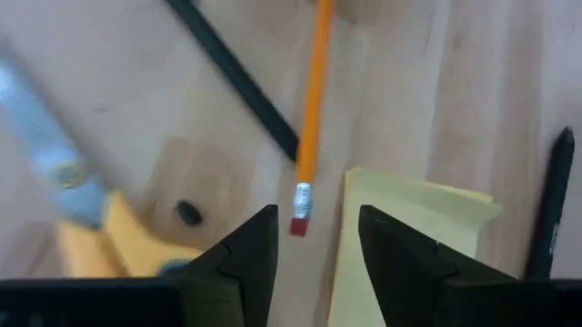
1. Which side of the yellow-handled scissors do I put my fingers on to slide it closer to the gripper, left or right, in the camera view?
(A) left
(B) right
A
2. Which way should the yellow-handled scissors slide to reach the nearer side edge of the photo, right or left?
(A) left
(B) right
A
